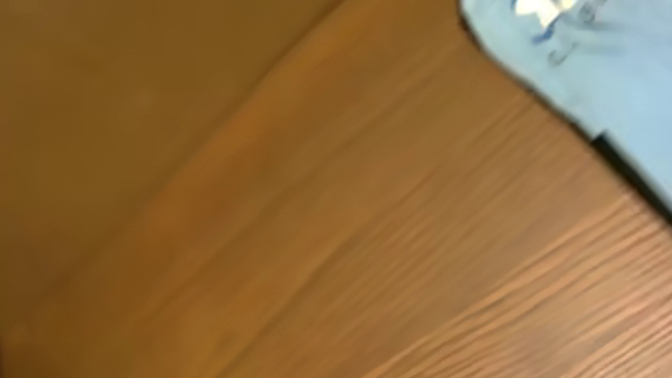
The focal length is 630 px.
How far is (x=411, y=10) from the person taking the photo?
0.65 metres

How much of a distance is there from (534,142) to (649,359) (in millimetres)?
180

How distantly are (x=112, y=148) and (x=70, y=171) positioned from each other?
5.9 cm

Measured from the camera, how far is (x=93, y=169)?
28.45 inches

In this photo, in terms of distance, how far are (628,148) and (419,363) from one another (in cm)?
22.1

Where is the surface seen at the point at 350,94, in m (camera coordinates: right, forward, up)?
(0.013, 0.653, 0.097)

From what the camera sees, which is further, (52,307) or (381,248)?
(52,307)

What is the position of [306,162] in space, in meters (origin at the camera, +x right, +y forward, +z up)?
(-0.033, 0.654, 0.028)

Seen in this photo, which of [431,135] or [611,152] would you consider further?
[431,135]

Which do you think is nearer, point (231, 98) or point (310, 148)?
point (310, 148)

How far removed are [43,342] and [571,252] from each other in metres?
0.68

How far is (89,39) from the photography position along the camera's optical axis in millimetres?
598

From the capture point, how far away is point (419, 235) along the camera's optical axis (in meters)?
0.55

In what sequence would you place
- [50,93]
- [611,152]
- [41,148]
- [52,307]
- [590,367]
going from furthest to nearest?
[52,307]
[41,148]
[50,93]
[611,152]
[590,367]

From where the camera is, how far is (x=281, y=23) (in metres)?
0.70

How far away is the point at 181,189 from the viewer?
29.80 inches

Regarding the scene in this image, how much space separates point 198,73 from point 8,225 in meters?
0.31

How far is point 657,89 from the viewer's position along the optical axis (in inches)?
18.28

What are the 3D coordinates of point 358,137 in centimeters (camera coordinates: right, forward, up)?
(2.0, 62.7, 5.1)

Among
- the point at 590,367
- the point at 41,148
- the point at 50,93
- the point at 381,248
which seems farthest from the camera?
the point at 41,148

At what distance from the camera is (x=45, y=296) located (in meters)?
0.85

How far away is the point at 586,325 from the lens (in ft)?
1.48

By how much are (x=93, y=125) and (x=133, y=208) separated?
0.16 meters
